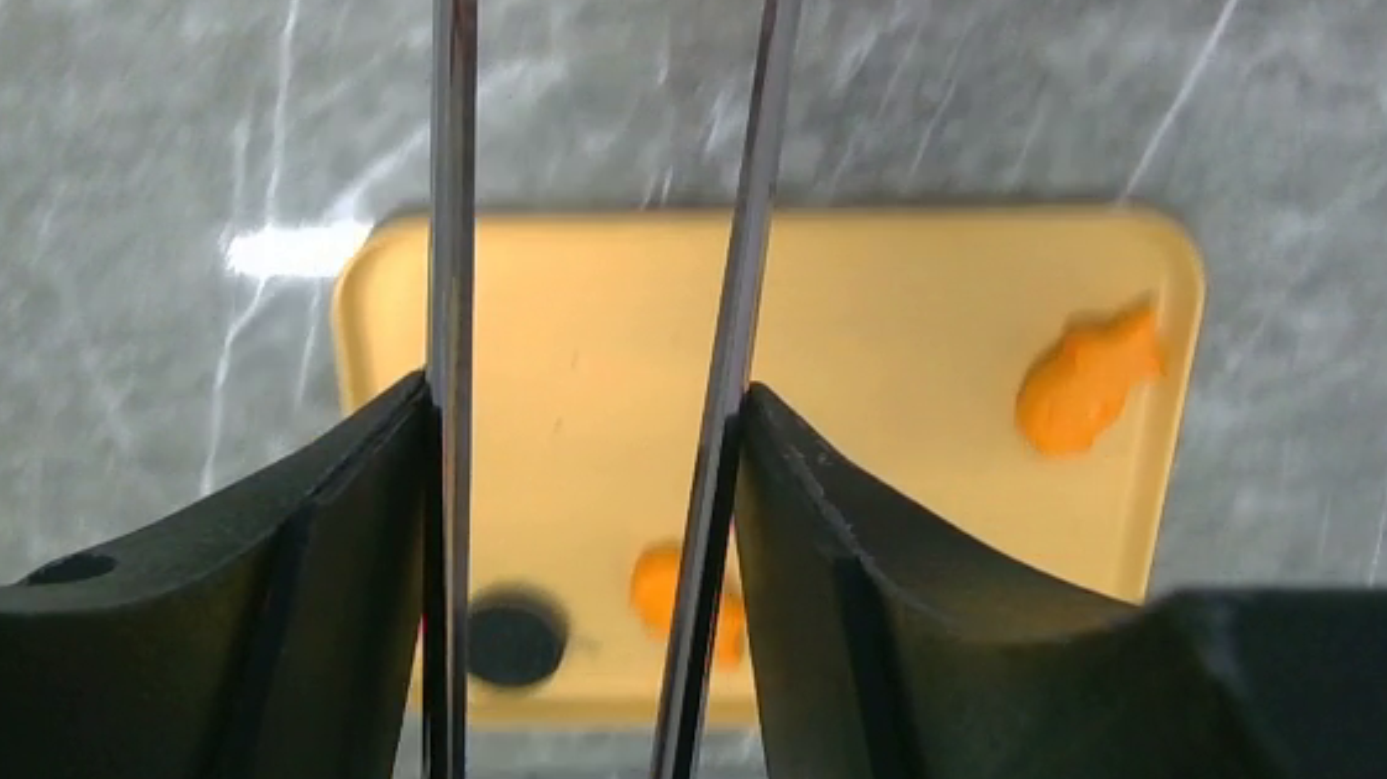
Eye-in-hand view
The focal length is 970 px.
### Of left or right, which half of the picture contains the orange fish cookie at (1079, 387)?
right

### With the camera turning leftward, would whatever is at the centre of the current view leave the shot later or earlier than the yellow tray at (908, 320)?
later

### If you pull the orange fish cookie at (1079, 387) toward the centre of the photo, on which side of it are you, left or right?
left

